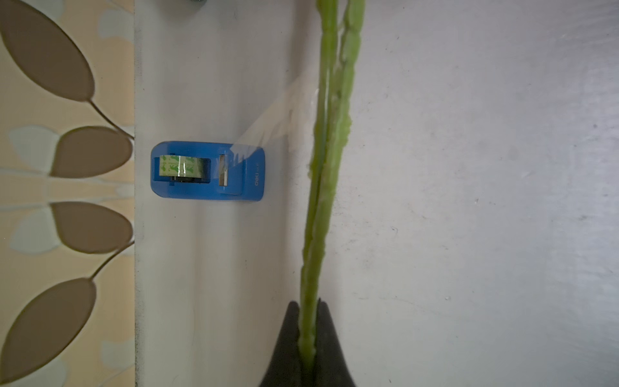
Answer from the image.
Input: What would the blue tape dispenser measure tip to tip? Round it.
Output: About 12 cm
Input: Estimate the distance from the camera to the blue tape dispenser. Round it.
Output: About 20 cm
